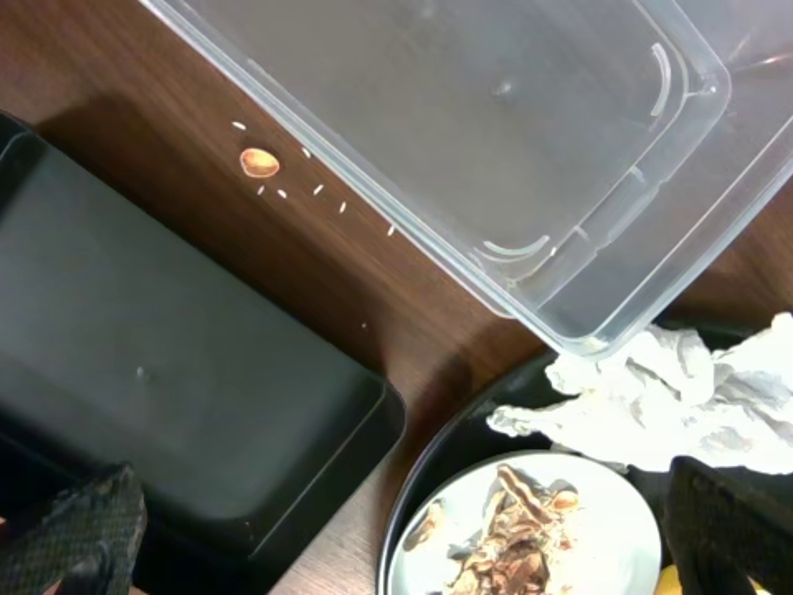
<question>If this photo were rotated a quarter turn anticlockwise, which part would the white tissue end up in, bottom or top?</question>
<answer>top</answer>
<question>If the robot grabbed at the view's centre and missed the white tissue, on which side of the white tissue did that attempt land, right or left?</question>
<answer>left</answer>
